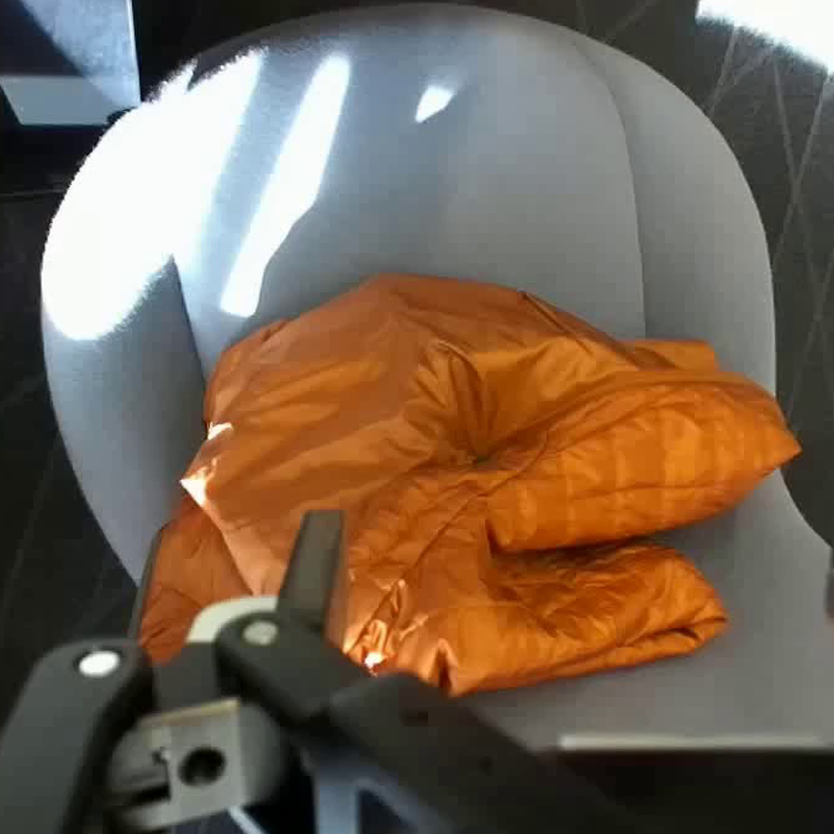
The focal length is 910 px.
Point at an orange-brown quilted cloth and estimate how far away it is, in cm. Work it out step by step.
Location: (513, 441)
Opposite edges: (195, 457), (712, 515)
Apparent span = √((712 - 195)² + (515 - 457)²) = 520 px
Actual span ≈ 41.7 cm
Distance from the camera = focal length × actual span / apparent span = 910 × 41.7 / 520 = 73.0 cm
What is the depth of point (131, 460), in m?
0.77
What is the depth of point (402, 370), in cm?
71.0
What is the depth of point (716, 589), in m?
0.75
